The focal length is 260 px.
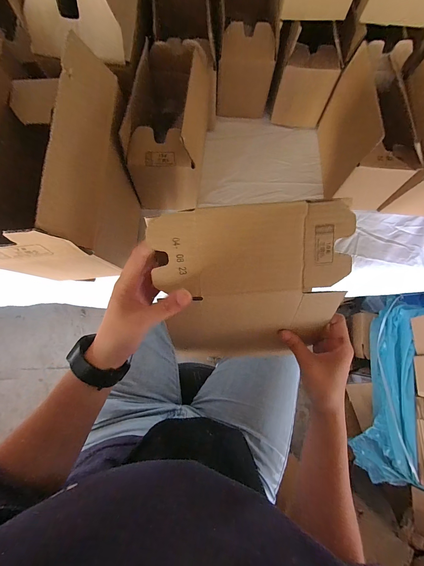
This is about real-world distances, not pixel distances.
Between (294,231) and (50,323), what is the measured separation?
1.102m

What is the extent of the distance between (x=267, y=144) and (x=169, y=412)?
55.1 cm

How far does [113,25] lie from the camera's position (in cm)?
32.0

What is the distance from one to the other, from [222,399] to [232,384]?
35 mm

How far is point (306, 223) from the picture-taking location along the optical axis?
0.843 ft

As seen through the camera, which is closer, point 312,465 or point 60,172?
point 60,172

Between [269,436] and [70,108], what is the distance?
567 mm

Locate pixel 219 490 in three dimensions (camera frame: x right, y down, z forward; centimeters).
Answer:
(0.8, 22.0, 27.3)

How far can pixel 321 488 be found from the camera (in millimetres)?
312

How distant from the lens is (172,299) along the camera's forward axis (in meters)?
0.247

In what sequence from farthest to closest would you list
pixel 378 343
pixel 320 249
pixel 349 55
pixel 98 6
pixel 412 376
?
pixel 378 343 > pixel 412 376 > pixel 349 55 > pixel 98 6 > pixel 320 249

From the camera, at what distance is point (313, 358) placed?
328 millimetres

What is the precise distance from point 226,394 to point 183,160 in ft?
1.405

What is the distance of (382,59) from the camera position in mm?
385

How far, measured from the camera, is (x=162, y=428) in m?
0.393

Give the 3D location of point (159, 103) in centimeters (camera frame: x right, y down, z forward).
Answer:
(-8.5, -29.0, 41.6)

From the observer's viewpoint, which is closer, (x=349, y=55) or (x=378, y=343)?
(x=349, y=55)

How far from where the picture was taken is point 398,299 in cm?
79.1

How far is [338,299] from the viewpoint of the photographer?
0.292m

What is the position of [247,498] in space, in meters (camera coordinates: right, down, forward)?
(0.038, 0.226, 0.270)

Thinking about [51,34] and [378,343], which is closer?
[51,34]

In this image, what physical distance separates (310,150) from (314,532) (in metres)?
0.599

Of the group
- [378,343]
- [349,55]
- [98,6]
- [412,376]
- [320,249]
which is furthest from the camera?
[378,343]
